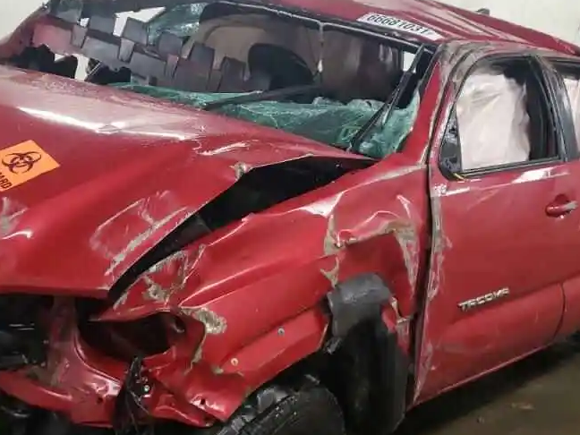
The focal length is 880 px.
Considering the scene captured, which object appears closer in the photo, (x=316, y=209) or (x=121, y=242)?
(x=121, y=242)

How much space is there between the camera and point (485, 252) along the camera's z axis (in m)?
2.88

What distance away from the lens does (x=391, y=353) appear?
2522 millimetres

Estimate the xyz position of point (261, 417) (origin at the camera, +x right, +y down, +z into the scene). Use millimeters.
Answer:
(-69, 488, 2115)

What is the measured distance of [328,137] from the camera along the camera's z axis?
287cm

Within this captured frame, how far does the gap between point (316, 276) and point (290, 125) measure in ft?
2.87

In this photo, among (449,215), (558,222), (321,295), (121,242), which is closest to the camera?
(121,242)

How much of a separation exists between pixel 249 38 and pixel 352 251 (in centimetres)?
153

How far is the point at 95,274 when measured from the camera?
1.82 meters

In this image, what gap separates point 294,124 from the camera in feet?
9.70

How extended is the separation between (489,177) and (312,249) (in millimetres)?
953

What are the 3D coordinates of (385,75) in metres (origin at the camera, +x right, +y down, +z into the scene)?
(0.34, -0.51, 3.23)

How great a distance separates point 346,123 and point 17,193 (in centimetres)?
129

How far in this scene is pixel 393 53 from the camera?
323 centimetres

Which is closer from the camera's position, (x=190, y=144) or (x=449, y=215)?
(x=190, y=144)

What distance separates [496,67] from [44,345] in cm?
200

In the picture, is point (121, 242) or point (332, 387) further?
point (332, 387)

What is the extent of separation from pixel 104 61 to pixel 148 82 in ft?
0.67

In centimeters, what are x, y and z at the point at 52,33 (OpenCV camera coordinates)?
(-91, -70, 339)

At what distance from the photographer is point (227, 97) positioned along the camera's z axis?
10.4 ft

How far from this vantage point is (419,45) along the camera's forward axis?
3040 mm

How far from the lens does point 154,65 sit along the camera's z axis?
3.43 metres

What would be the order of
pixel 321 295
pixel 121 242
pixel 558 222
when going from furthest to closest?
pixel 558 222
pixel 321 295
pixel 121 242
